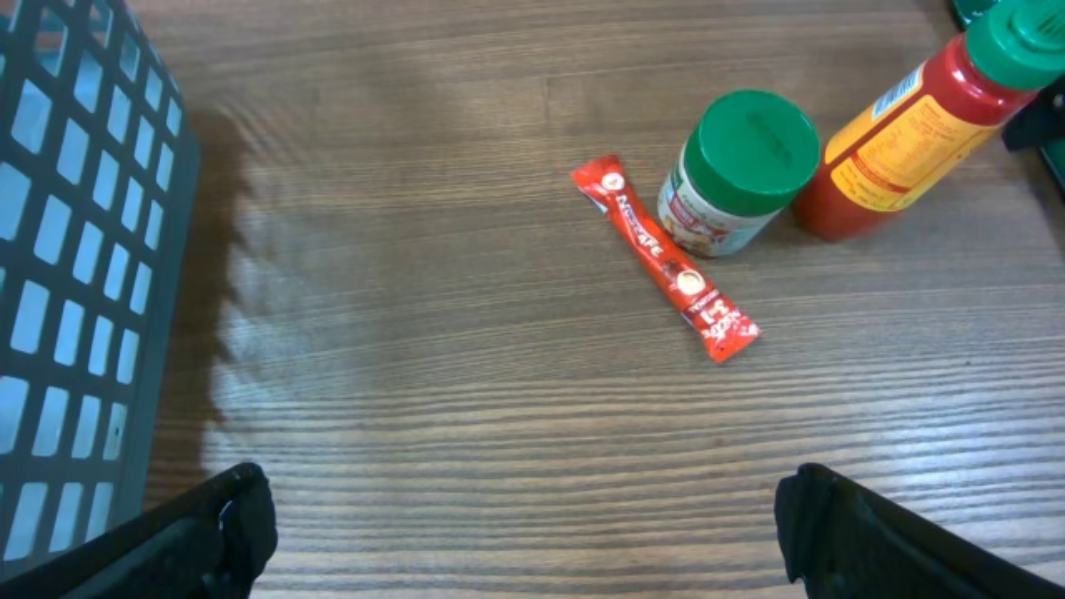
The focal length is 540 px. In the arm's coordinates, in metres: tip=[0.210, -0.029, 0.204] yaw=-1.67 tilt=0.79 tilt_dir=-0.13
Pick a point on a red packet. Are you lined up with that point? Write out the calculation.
Red packet: pixel (726, 330)
Going straight down, the gripper lands at: (518, 489)
Gap right in the picture: about 0.123 m
Gap up in the picture: about 0.092 m
Picture right, in the arm's axes = (cos(yaw), sin(yaw)) = (cos(-1.67), sin(-1.67)) = (-0.099, -0.995)
Picture up, in the arm's axes = (-sin(yaw), cos(yaw)) = (0.995, -0.099)
Move = gap right * picture right + gap up * picture up = 0.123 * (-0.099, -0.995) + 0.092 * (0.995, -0.099) = (0.079, -0.131) m
Goal = tip + move = (0.210, -0.029) + (0.079, -0.131) = (0.289, -0.160) m
Distance to move = sqrt(0.079^2 + (-0.131)^2) = 0.153 m
Lined up (within 0.02 m)? 0.153 >= 0.02, so no
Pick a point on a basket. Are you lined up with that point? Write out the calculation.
Basket: pixel (97, 140)
Going straight down, the gripper lands at: (518, 489)
Gap right in the picture: about -0.194 m
Gap up in the picture: about 0.146 m
Picture right, in the arm's axes = (cos(yaw), sin(yaw)) = (cos(-1.67), sin(-1.67)) = (-0.099, -0.995)
Picture up, in the arm's axes = (-sin(yaw), cos(yaw)) = (0.995, -0.099)
Move = gap right * picture right + gap up * picture up = -0.194 * (-0.099, -0.995) + 0.146 * (0.995, -0.099) = (0.164, 0.179) m
Goal = tip + move = (0.210, -0.029) + (0.164, 0.179) = (0.374, 0.150) m
Distance to move = sqrt(0.164^2 + 0.179^2) = 0.243 m
Lined up (within 0.02 m)? 0.243 >= 0.02, so no
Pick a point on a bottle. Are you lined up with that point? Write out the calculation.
Bottle: pixel (941, 113)
Going straight down, the gripper lands at: (518, 489)
Gap right in the picture: about 0.195 m
Gap up in the picture: about 0.169 m
Picture right, in the arm's axes = (cos(yaw), sin(yaw)) = (cos(-1.67), sin(-1.67)) = (-0.099, -0.995)
Picture up, in the arm's axes = (-sin(yaw), cos(yaw)) = (0.995, -0.099)
Move = gap right * picture right + gap up * picture up = 0.195 * (-0.099, -0.995) + 0.169 * (0.995, -0.099) = (0.149, -0.211) m
Goal = tip + move = (0.210, -0.029) + (0.149, -0.211) = (0.359, -0.240) m
Distance to move = sqrt(0.149^2 + (-0.211)^2) = 0.258 m
Lined up (within 0.02 m)? 0.258 >= 0.02, so no
